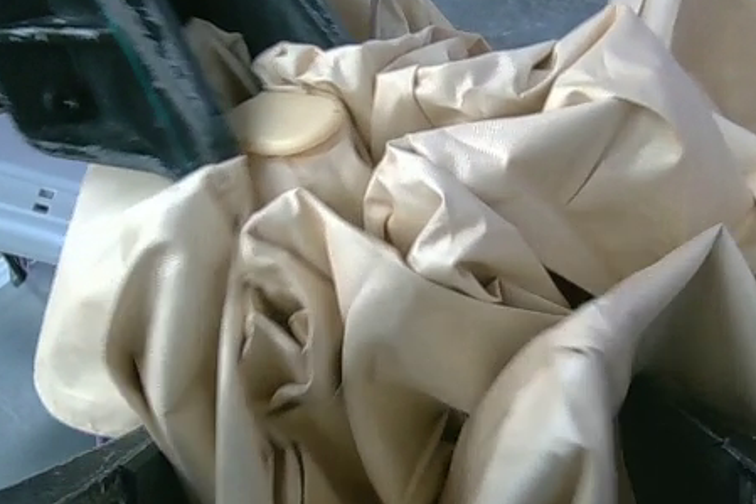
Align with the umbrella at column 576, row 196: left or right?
right
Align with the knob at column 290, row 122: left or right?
left
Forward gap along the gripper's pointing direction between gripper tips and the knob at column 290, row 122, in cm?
1.0
